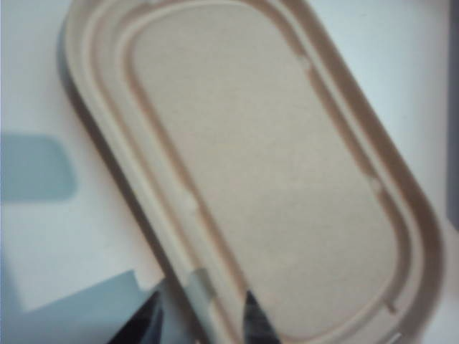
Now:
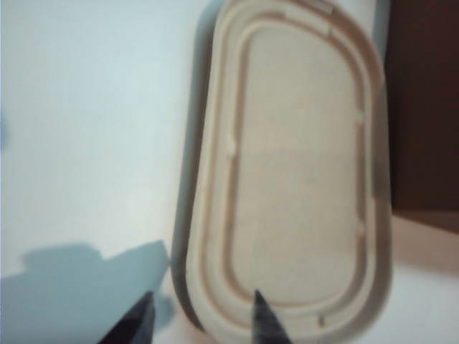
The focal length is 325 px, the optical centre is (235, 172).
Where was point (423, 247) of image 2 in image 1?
out of view
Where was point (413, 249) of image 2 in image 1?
out of view
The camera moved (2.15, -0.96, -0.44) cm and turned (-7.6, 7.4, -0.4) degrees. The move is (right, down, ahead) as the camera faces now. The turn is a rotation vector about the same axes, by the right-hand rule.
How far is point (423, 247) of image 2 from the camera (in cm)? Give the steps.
Match in image 1: out of view, so can't triangulate
Depth ≈ 24.0 cm
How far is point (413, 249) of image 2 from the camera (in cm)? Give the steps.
Match in image 1: out of view, so can't triangulate
Depth ≈ 23.4 cm
